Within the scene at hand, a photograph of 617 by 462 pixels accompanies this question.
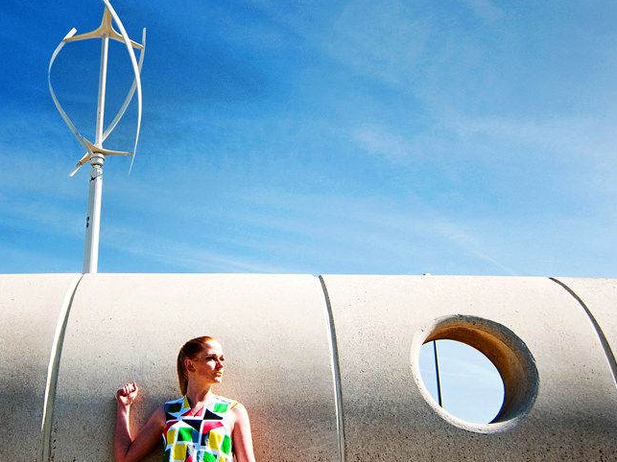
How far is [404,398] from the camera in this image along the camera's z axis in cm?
649

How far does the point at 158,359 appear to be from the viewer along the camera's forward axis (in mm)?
6410

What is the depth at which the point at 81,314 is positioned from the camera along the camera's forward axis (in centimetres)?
681

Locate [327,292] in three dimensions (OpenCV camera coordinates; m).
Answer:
(0.17, 0.62, 7.36)

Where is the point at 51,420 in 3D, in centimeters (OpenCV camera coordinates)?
(-223, 165, 613)

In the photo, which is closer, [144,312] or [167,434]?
[167,434]

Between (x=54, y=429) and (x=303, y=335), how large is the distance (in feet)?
7.74

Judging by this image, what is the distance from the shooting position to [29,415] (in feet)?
20.1

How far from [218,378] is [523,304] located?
10.8 feet

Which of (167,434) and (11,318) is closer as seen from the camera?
(167,434)

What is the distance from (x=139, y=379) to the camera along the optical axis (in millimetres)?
6305

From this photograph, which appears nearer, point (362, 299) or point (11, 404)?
point (11, 404)

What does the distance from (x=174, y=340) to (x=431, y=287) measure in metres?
2.67

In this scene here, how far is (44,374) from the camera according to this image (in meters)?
6.28

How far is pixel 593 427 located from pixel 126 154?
2446cm

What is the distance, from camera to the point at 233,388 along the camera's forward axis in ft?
20.9

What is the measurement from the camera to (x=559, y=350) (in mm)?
7052

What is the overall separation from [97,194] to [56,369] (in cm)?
2128

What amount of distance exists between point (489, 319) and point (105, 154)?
2337cm

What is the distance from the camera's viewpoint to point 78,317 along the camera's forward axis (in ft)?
22.2

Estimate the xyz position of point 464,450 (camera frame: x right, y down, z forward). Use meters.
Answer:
(1.29, 1.85, 6.42)
